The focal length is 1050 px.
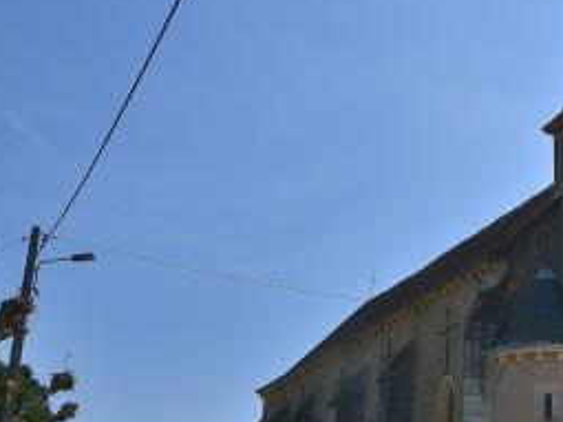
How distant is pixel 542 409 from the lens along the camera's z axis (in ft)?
70.2

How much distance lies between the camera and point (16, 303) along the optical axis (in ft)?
23.4

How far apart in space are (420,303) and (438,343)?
1716 millimetres

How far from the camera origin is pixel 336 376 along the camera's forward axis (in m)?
37.6

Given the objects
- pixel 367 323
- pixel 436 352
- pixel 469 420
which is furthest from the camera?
pixel 367 323

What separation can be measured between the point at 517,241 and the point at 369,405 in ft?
31.0

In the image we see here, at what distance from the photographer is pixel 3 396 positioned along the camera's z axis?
923cm

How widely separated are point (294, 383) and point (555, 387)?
2321 centimetres

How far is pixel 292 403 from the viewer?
4340 centimetres

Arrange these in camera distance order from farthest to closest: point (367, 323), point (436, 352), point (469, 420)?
point (367, 323)
point (436, 352)
point (469, 420)

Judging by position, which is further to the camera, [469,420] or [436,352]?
[436,352]

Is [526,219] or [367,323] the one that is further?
[367,323]

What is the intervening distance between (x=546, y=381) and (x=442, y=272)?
9.33 meters

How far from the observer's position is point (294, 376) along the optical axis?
4348cm

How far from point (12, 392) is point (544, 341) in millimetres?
15009

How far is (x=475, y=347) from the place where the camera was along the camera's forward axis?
2375 centimetres

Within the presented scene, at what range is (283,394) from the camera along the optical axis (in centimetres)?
4568

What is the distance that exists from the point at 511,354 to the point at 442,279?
7090mm

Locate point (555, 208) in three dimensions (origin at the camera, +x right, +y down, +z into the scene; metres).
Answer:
(6.77, -0.04, 25.44)

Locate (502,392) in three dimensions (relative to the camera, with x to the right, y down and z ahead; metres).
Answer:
(4.71, 3.87, 22.14)

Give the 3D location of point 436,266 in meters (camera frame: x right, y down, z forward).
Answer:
(5.22, 1.87, 35.18)

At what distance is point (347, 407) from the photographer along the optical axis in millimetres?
34035
